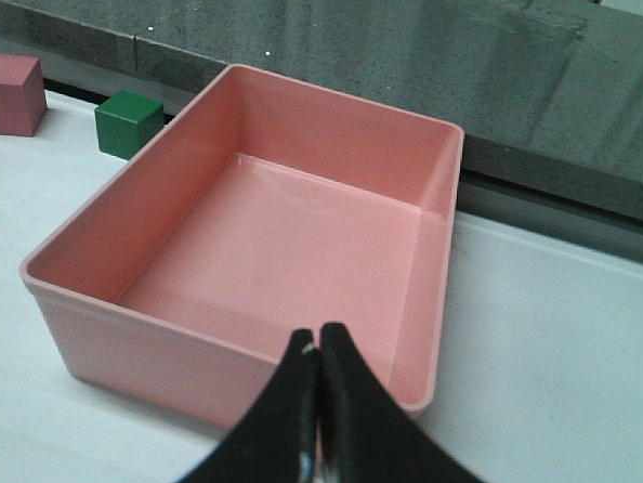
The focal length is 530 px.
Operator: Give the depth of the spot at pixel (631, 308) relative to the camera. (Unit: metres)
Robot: 0.519 metres or so.
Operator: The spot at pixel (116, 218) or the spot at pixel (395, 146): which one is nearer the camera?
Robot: Looks like the spot at pixel (116, 218).
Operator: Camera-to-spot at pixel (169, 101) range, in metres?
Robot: Looks like 0.581 metres.
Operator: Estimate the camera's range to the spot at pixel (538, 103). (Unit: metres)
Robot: The depth is 0.602 metres.
